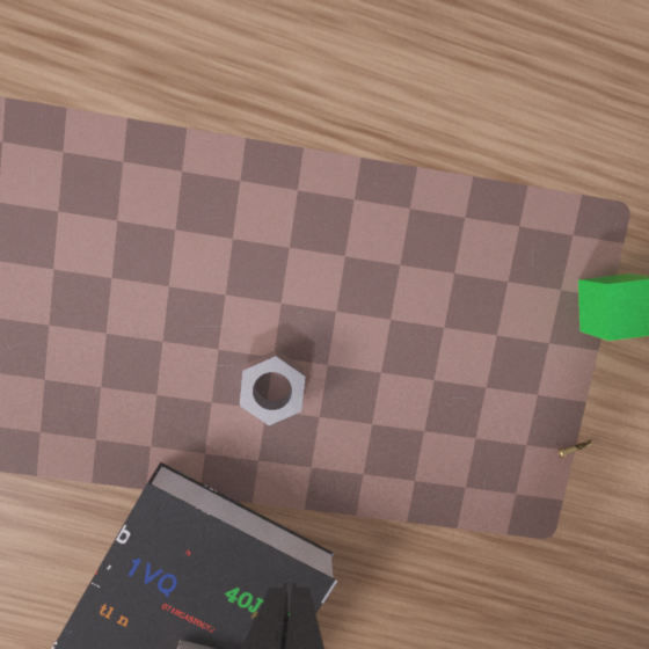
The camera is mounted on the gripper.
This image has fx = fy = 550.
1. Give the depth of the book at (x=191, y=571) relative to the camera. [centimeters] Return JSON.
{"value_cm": 34.5}
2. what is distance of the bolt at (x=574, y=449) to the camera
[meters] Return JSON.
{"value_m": 0.372}
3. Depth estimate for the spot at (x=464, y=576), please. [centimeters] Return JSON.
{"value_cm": 39.0}
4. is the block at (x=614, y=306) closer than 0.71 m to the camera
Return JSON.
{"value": true}
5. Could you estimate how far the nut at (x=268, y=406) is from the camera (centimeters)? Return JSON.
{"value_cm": 35.0}
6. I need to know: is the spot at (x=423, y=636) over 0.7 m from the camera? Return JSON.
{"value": false}
